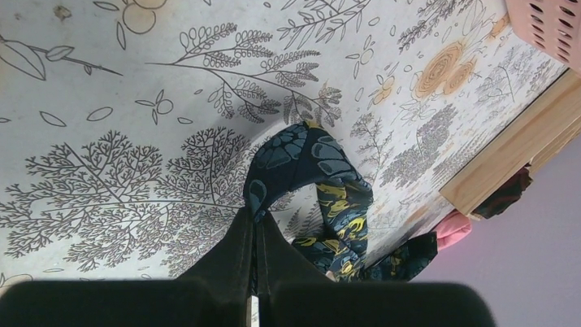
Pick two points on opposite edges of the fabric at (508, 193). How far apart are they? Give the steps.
Physical span ≈ 8.5 cm
Endpoints: (482, 216), (529, 175)
Span in pixels = √((529 - 482)² + (216 - 175)²) = 62 px
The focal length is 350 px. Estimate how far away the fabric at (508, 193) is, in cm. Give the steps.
Distance from the camera = focal length × physical span / span in pixels = 350 × 8.5 / 62 = 48.0 cm
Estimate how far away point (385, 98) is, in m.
0.200
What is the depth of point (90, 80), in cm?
9.2
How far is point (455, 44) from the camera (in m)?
0.205
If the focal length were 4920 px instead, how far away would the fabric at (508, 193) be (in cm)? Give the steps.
Distance from the camera = focal length × physical span / span in pixels = 4920 × 8.5 / 62 = 674.5 cm
